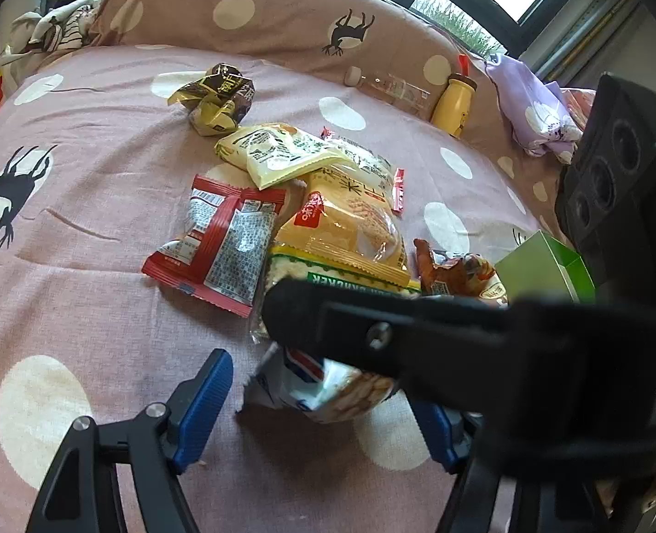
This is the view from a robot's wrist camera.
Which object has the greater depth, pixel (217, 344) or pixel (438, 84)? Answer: Measured from the camera, the farther of pixel (217, 344) and pixel (438, 84) is pixel (438, 84).
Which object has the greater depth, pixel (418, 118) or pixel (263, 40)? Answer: Measured from the camera, the farther of pixel (418, 118) and pixel (263, 40) is pixel (418, 118).
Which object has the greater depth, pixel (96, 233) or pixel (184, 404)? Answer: Measured from the camera, the farther of pixel (96, 233) and pixel (184, 404) is pixel (96, 233).
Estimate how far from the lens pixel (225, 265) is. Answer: Pixel (225, 265) lies at roughly 13.7 cm from the camera.
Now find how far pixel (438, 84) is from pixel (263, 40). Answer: The 3D distance between pixel (263, 40) and pixel (438, 84) comes to 33.8 cm.
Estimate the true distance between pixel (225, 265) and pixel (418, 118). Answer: From pixel (225, 265) to pixel (418, 118) it is 45.1 cm.
